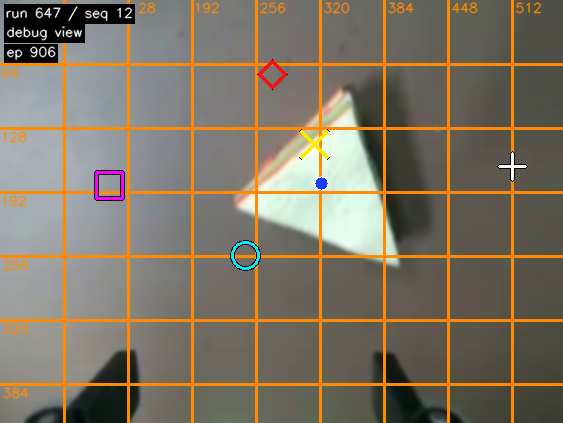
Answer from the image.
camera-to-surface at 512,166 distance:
13.3 inches
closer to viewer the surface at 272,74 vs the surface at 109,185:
the surface at 272,74
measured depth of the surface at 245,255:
15.5 inches
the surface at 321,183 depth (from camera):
12.2 inches
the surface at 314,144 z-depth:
11.6 inches
